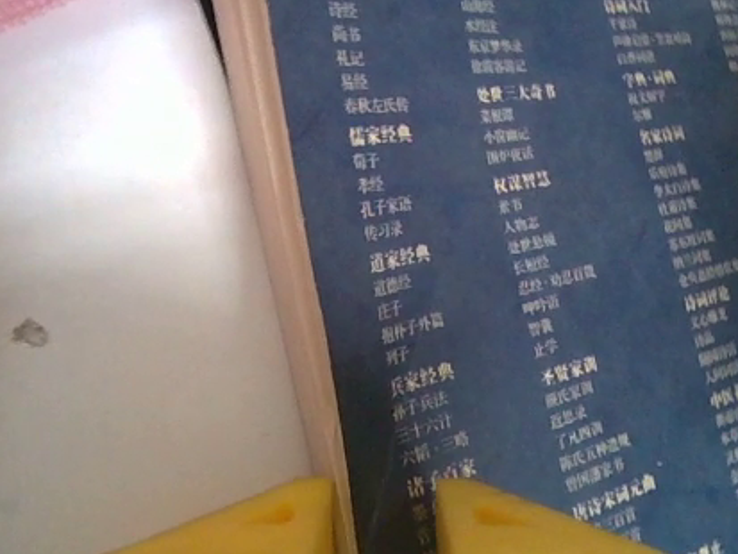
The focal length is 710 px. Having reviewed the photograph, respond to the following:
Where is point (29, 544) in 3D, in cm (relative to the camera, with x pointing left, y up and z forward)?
(4.0, -3.1, 8.4)

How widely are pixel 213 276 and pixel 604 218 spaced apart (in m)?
0.063

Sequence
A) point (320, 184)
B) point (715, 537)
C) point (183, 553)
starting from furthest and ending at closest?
point (715, 537)
point (320, 184)
point (183, 553)

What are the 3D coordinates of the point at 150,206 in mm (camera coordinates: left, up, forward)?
(29, 10, 95)

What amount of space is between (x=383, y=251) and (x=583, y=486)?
0.047 meters

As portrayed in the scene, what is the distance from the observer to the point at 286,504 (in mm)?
84

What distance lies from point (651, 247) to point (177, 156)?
0.078 meters

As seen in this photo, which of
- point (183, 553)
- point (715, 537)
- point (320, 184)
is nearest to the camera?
point (183, 553)

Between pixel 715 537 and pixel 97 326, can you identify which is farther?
pixel 715 537

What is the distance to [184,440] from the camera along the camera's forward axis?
0.303 feet

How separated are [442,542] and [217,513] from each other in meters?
0.026

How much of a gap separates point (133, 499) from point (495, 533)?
0.045 meters

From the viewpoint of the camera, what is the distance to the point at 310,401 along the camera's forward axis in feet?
0.312

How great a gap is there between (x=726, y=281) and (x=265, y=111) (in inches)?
3.38

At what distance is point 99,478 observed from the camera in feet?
0.288

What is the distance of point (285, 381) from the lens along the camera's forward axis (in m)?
0.099

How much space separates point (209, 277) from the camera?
0.318 ft

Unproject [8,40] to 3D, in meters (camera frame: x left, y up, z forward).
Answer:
(0.047, 0.031, 0.090)

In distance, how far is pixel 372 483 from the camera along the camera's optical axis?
0.303ft

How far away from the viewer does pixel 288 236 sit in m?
0.094

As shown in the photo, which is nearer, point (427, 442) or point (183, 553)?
point (183, 553)

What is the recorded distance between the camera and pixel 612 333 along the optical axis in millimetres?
112

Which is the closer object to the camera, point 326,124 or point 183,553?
point 183,553
